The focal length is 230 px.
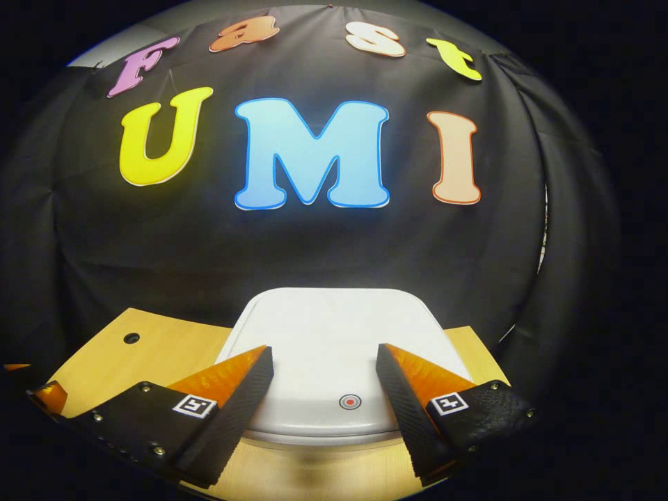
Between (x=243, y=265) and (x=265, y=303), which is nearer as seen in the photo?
(x=265, y=303)

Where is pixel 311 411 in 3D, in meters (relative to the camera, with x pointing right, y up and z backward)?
(-0.014, -0.120, -0.109)

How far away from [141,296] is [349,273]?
64.3 centimetres

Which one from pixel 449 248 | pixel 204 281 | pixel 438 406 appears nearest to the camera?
pixel 438 406

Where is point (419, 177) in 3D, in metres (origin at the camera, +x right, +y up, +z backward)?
(0.204, 0.196, -0.473)

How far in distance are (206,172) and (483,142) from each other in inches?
28.58

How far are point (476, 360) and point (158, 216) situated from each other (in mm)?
919

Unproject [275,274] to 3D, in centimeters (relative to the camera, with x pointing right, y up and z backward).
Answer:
(-13.8, -6.4, -50.5)

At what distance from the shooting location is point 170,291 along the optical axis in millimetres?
484

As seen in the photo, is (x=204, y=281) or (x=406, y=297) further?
(x=204, y=281)

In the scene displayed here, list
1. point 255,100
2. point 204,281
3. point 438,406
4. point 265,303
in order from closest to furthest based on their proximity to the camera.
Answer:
point 438,406, point 265,303, point 255,100, point 204,281

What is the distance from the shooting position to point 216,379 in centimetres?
9.0

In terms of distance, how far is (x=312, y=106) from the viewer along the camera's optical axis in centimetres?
39.0

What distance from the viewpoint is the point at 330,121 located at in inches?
15.93

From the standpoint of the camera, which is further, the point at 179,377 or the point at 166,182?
the point at 166,182

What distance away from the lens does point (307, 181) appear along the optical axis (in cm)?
44.4

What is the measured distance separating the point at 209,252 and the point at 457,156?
675mm

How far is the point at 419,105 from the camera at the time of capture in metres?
0.406

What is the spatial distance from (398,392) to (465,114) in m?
0.690

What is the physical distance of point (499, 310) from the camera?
2.098 ft

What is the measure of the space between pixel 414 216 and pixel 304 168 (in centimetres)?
28.3

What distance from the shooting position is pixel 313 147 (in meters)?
0.421

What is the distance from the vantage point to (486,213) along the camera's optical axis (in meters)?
0.523
